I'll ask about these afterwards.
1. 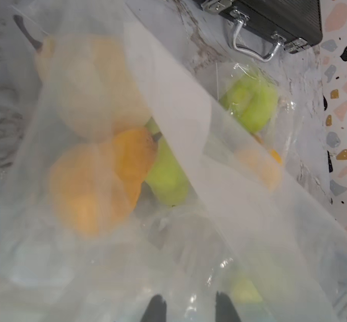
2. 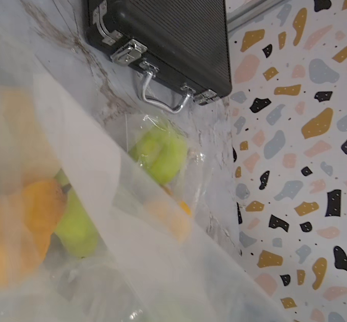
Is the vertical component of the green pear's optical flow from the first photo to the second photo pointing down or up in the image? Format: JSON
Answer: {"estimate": "down"}
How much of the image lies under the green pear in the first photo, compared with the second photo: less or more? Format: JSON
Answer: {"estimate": "more"}
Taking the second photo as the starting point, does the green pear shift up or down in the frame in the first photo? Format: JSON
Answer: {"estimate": "up"}
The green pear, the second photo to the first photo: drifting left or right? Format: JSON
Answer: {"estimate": "right"}
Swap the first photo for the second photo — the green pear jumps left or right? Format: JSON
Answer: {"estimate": "left"}
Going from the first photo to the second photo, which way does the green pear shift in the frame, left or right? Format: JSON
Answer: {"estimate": "left"}
